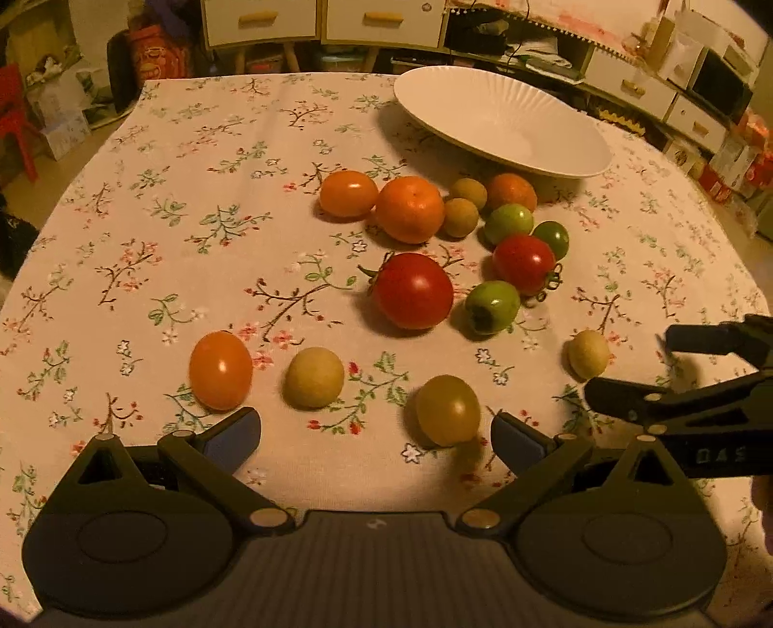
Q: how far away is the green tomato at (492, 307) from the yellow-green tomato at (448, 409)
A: 0.050m
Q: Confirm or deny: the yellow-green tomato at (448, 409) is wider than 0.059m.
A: no
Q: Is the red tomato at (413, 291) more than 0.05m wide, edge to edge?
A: no
